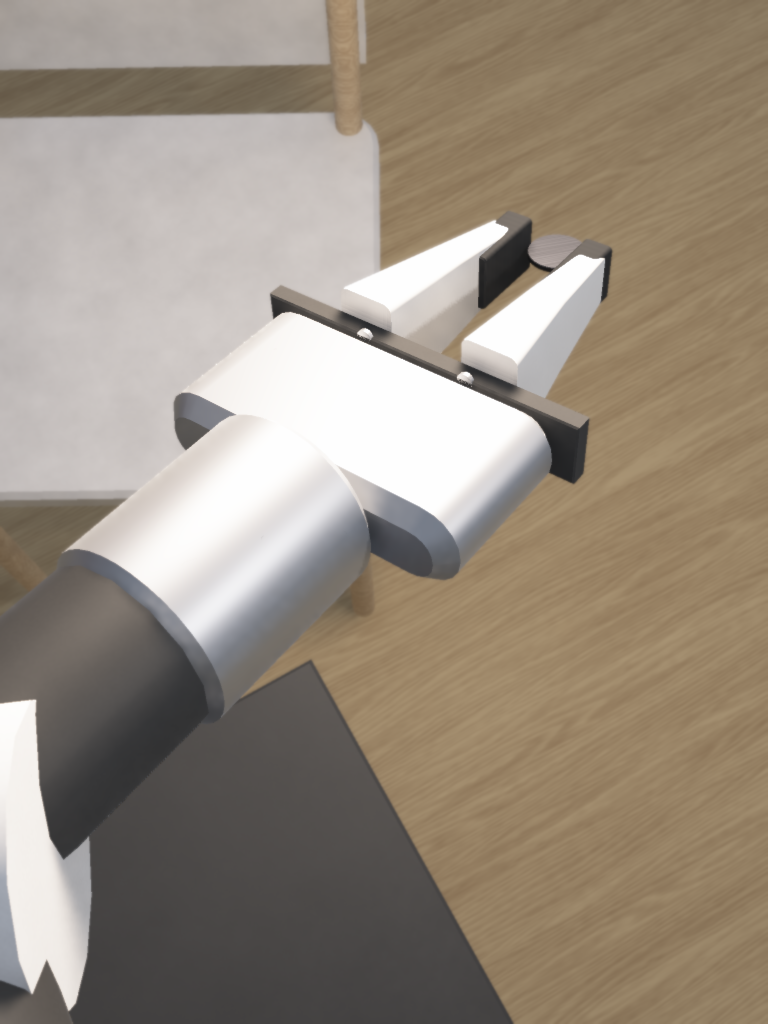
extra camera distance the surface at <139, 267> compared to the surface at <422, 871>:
60 cm
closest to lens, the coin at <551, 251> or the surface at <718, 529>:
The coin at <551, 251>
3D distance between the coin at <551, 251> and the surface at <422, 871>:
33 cm
